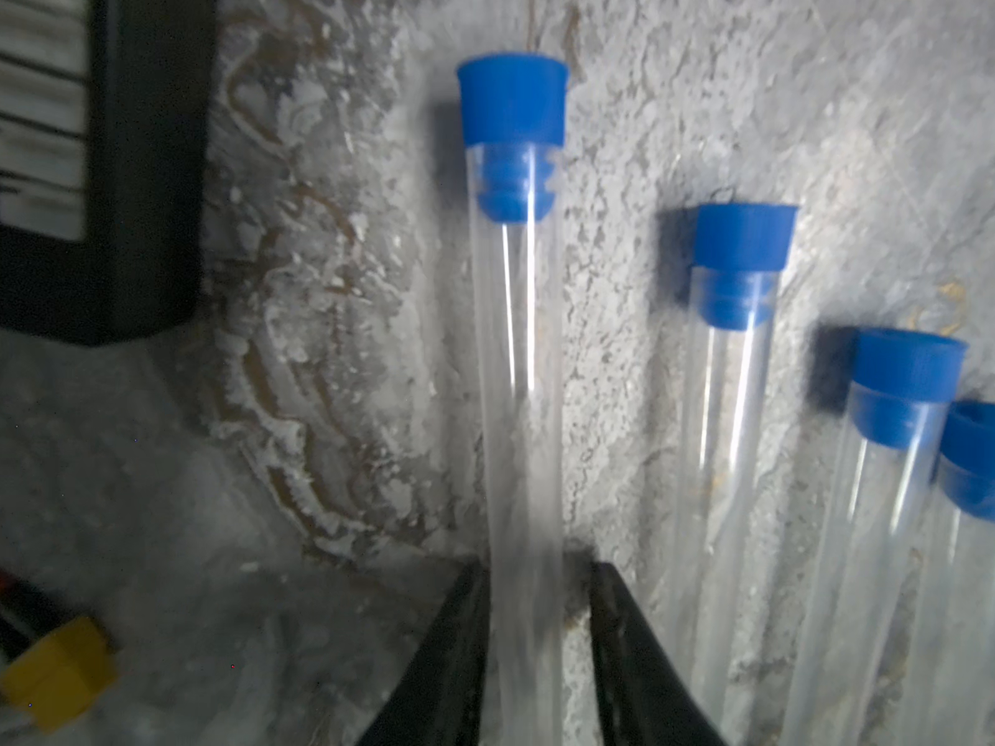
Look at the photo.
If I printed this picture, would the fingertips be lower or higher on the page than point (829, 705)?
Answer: Higher.
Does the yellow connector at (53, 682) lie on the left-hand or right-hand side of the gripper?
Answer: Left.
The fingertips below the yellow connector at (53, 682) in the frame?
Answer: No.
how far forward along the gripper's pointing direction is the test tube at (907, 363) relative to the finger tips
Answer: 0.6cm.
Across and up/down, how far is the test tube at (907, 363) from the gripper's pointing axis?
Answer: Right: 6.7cm / up: 5.1cm.
